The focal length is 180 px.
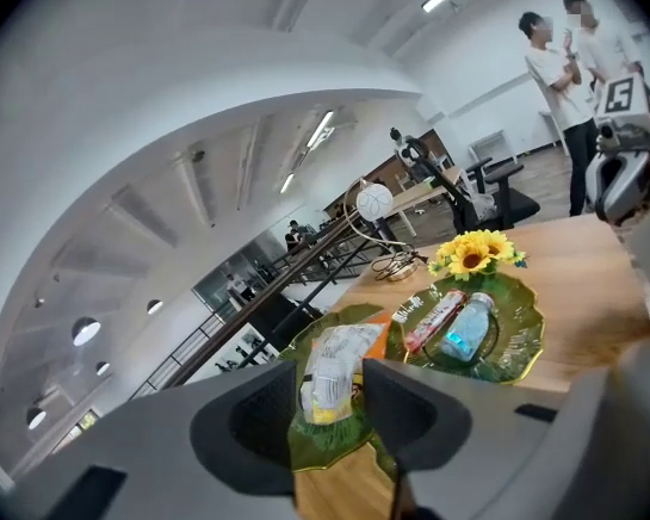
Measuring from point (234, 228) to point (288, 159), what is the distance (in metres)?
2.69

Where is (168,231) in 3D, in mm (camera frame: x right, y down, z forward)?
(-4027, -794, 3843)

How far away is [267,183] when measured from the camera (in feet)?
17.75

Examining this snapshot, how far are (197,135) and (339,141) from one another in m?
4.53

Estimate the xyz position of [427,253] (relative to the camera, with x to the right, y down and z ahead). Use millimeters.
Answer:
(431, -33, 702)

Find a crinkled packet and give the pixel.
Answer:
[333, 375]

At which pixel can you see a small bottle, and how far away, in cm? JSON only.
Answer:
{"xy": [466, 327], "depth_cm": 16.2}

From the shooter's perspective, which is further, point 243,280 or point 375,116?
point 243,280

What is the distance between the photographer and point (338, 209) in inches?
213.49

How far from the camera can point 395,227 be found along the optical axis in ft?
12.57

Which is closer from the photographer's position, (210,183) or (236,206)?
(210,183)

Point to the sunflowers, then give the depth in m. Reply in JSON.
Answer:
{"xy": [476, 253], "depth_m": 0.291}

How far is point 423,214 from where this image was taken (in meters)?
3.42

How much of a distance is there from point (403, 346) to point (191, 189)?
4.44 m

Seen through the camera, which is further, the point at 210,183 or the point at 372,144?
the point at 372,144

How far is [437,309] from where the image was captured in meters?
0.23

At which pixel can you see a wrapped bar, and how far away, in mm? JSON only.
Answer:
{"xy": [432, 317], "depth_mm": 224}

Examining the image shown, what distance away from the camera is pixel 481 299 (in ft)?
0.58

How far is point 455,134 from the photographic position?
2863 mm

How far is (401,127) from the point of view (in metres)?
3.50

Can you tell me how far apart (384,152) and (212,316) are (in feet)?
22.12
